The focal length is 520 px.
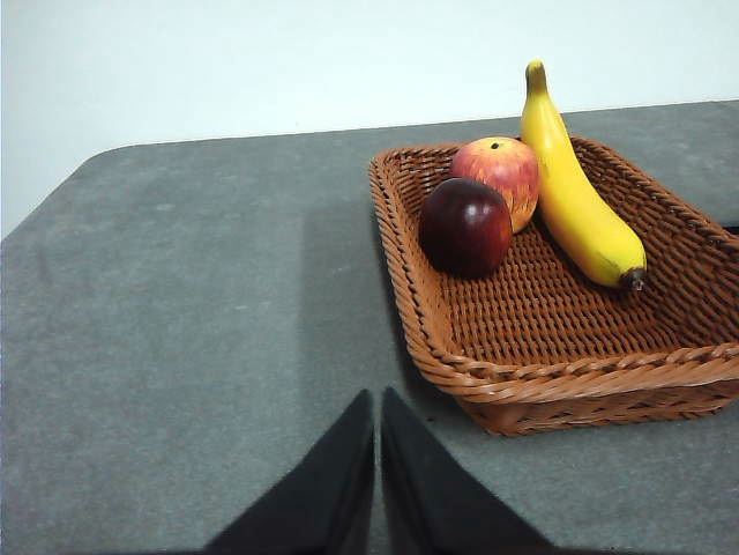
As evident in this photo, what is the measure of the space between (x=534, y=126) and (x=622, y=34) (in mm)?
375

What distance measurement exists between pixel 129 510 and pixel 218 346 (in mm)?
111

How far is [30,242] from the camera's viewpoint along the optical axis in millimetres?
448

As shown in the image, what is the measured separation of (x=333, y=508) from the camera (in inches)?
2.94

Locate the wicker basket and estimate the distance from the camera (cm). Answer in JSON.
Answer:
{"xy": [555, 371], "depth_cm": 21.0}

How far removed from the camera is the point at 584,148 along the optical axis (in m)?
0.432

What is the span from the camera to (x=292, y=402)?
0.284 meters

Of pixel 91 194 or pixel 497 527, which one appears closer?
pixel 497 527

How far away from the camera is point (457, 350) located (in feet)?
0.982

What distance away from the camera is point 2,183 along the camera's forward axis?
2.187 ft

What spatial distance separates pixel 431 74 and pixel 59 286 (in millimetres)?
485

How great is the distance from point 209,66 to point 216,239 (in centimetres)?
29.4

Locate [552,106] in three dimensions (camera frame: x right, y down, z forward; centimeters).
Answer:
(13.4, -13.2, 40.6)

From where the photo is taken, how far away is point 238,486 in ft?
0.793

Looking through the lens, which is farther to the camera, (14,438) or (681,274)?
(681,274)

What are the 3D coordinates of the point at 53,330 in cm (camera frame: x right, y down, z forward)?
(-21.2, 3.4, 34.4)

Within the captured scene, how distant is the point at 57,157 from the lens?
0.660 metres

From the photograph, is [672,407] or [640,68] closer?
[672,407]
